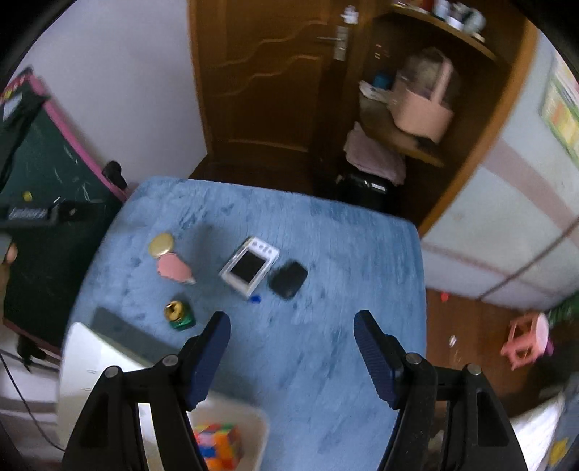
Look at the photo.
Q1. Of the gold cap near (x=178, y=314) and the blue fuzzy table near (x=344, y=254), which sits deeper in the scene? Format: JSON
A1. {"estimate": "blue fuzzy table"}

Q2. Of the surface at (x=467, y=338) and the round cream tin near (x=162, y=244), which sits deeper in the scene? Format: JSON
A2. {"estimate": "surface at (x=467, y=338)"}

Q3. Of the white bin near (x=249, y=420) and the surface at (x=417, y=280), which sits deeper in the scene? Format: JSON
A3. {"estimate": "surface at (x=417, y=280)"}

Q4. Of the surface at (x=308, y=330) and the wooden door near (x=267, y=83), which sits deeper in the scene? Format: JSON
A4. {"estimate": "wooden door near (x=267, y=83)"}

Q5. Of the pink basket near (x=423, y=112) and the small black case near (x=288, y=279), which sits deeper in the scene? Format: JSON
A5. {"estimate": "pink basket"}

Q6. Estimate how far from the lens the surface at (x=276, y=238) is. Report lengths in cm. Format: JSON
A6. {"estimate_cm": 38.5}

